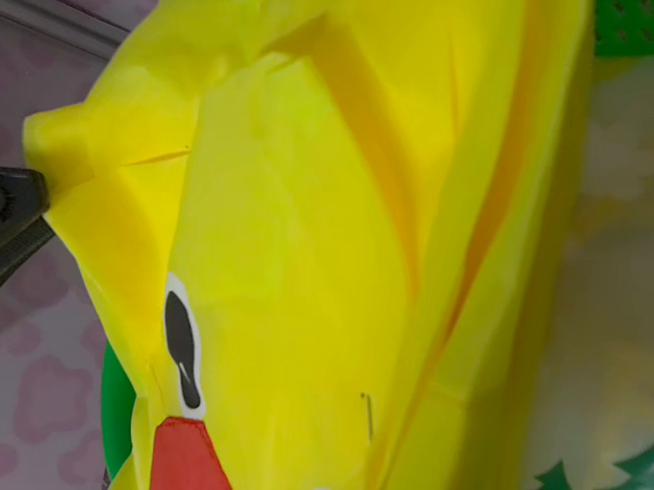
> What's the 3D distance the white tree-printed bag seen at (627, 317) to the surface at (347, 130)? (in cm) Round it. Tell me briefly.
roughly 9 centimeters
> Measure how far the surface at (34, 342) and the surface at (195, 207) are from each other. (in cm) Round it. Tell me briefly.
51 centimeters or so.
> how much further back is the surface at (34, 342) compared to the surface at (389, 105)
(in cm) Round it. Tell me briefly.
48 centimeters behind.
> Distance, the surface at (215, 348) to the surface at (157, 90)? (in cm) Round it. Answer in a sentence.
That's roughly 9 centimeters.
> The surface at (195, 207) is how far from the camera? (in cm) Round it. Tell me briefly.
18 centimeters from the camera.
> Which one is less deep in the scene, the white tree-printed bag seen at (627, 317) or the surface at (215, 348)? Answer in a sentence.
The closer one is the white tree-printed bag seen at (627, 317).
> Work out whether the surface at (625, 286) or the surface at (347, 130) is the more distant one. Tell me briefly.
The surface at (625, 286).
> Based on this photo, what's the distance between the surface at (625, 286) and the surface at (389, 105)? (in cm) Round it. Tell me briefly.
~8 centimeters
